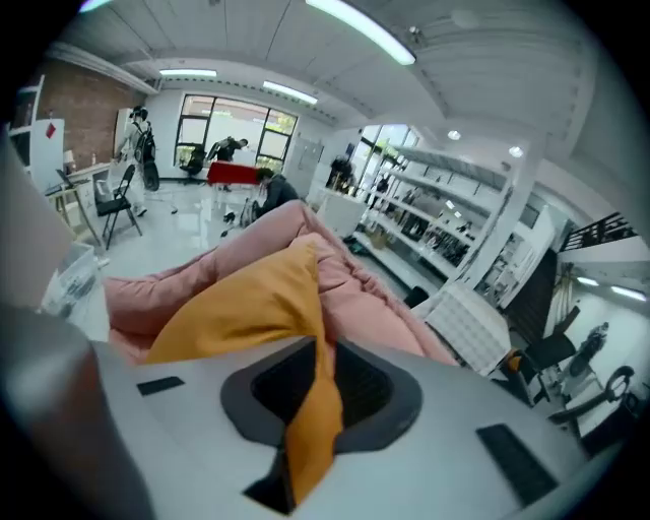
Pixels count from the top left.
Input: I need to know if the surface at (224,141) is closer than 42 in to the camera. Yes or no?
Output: No.
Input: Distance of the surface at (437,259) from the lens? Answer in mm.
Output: 1775
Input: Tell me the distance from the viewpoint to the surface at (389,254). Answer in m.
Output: 2.429
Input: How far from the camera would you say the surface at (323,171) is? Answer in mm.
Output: 4369
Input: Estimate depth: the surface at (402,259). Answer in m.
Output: 2.438
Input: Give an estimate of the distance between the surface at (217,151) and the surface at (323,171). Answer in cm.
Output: 295.8
